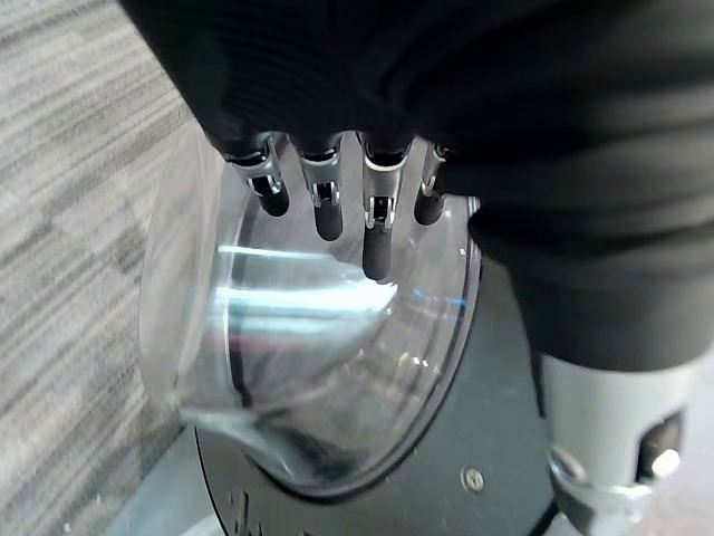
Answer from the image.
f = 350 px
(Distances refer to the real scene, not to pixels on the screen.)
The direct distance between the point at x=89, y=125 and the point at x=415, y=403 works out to 26.0 inches.
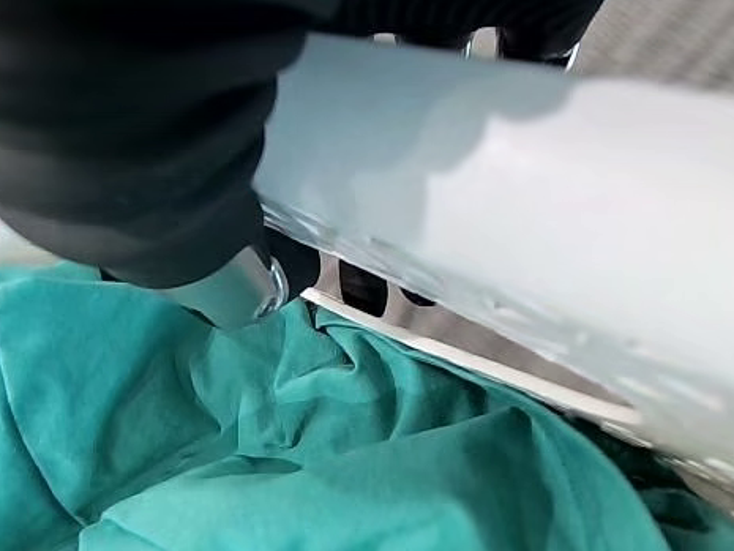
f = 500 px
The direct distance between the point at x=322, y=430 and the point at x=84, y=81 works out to 4.6 inches.
